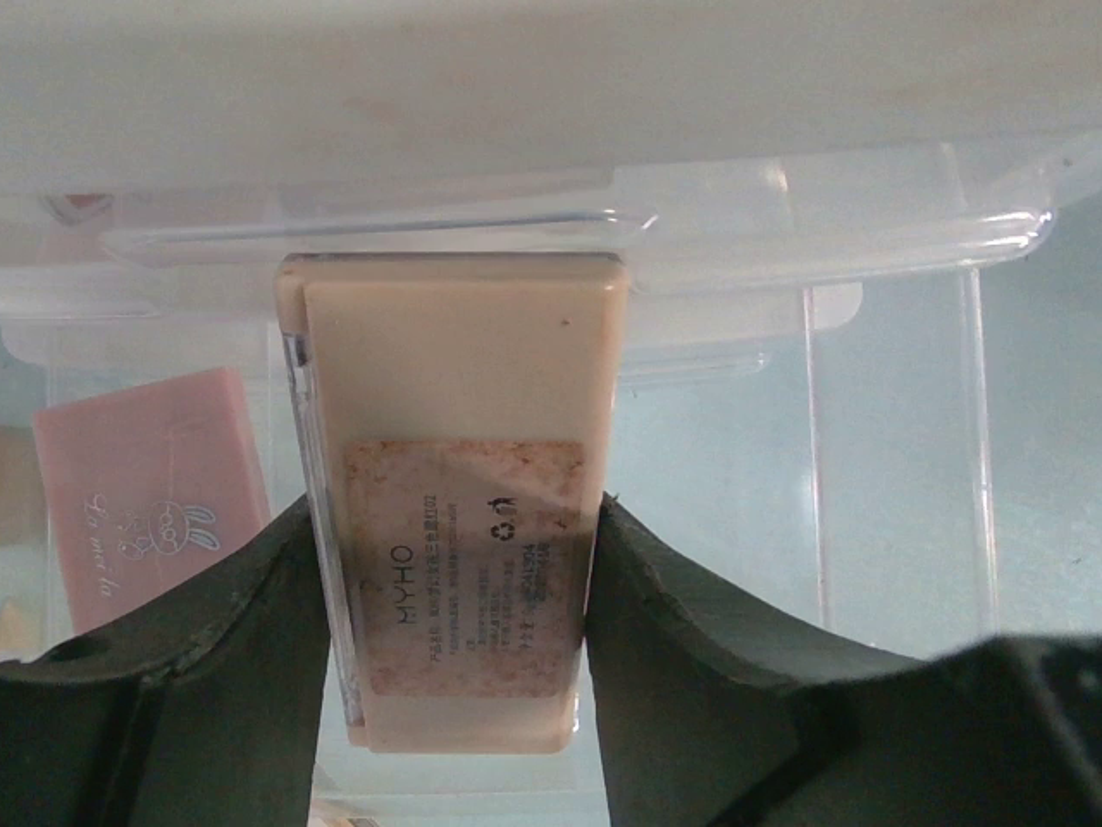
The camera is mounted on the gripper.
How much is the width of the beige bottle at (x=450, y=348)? 4.6 cm
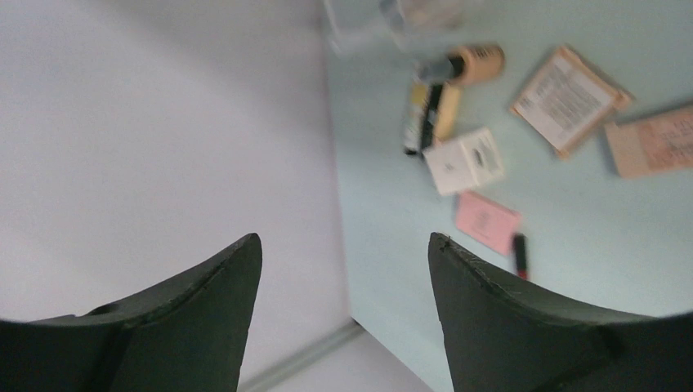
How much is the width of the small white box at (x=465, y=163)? 7.1 cm
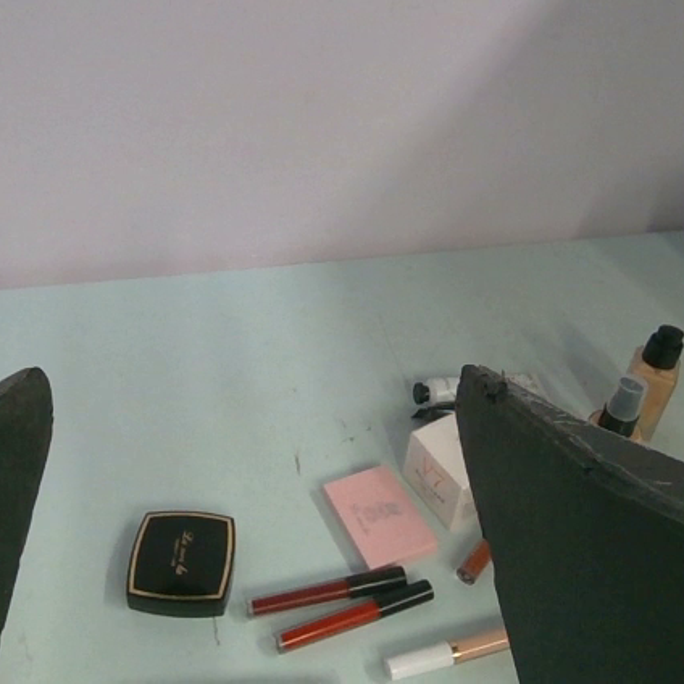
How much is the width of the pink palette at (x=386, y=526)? 5.0 cm
